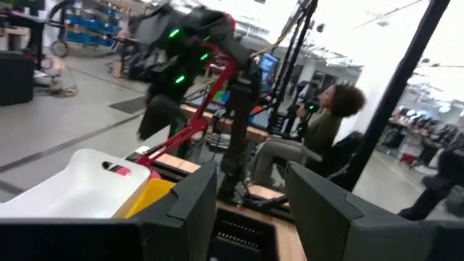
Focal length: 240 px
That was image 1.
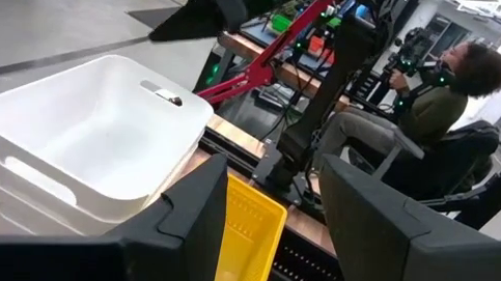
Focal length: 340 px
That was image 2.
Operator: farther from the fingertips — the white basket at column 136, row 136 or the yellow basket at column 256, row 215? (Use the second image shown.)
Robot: The white basket
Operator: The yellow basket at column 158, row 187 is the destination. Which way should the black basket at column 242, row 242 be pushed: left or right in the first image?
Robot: Left
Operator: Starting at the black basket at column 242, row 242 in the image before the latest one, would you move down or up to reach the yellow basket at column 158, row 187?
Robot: Up
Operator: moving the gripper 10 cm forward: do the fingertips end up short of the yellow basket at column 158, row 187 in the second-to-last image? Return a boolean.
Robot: True
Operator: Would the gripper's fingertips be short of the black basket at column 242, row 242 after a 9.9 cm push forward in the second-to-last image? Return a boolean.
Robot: True
